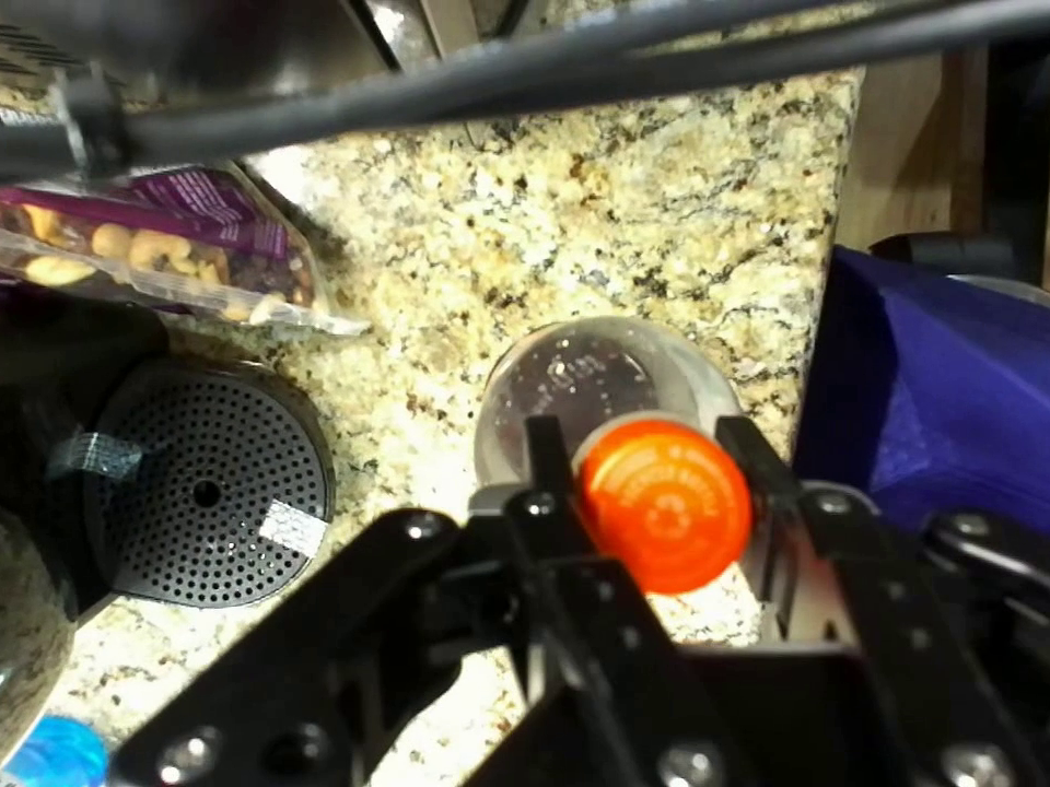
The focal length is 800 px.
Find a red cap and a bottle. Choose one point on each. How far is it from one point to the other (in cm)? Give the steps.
Red cap: pixel (662, 484), depth ≈ 14.3 cm
Bottle: pixel (632, 430), depth ≈ 14.9 cm
Offset in the image plane ≈ 1.0 cm
Depth offset = 14.9 - 14.3 = 0.6 cm
Total distance = sqrt(offset in the image plane^2 + depth offset^2) = sqrt(1.0^2 + 0.6^2) = 1.2 cm
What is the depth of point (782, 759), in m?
0.08
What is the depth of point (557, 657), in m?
0.09
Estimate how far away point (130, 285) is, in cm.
31.3
